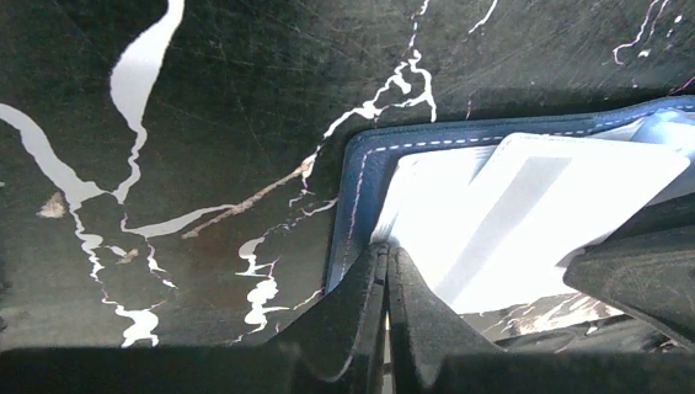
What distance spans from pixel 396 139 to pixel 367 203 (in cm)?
2.1

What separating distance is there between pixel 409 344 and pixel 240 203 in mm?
55

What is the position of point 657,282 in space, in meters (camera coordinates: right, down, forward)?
(0.092, 0.025, 0.150)

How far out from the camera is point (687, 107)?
0.126 m

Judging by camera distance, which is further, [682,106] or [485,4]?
[682,106]

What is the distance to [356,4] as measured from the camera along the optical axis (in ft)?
0.273

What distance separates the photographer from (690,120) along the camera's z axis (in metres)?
0.126

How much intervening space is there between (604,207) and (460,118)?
0.195ft

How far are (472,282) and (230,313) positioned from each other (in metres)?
0.076

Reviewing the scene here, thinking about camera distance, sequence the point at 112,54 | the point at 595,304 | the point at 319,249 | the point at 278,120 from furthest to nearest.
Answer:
1. the point at 595,304
2. the point at 319,249
3. the point at 278,120
4. the point at 112,54

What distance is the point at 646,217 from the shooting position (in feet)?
0.503

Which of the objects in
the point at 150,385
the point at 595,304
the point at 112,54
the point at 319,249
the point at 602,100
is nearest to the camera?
the point at 150,385

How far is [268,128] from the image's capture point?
0.101 meters

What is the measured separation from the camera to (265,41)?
0.278 feet

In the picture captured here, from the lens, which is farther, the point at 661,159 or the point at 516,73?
the point at 661,159

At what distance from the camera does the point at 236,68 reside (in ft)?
0.288

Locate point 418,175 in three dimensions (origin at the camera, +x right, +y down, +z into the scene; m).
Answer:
(0.016, -0.005, 0.119)

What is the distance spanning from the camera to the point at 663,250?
0.461ft

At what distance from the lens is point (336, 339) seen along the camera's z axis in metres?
0.082

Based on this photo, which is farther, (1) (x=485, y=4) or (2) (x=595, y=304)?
(2) (x=595, y=304)

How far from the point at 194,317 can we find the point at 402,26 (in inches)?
4.23

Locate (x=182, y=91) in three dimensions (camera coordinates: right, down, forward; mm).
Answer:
(-27, -17, 89)
